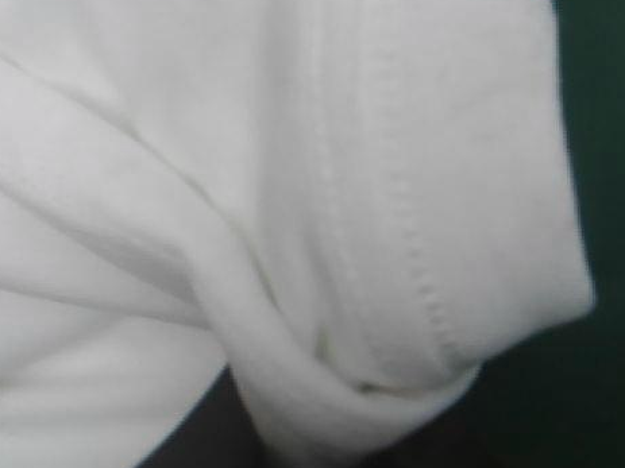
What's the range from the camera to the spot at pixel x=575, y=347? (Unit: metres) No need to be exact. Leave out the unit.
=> 0.11
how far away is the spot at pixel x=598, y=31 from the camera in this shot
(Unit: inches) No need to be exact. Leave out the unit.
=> 4
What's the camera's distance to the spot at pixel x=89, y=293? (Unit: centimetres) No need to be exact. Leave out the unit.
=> 12
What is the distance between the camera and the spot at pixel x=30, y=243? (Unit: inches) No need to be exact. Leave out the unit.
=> 5
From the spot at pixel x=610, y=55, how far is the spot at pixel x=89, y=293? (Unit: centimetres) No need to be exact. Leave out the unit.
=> 9
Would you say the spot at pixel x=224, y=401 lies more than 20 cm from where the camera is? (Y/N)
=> N.
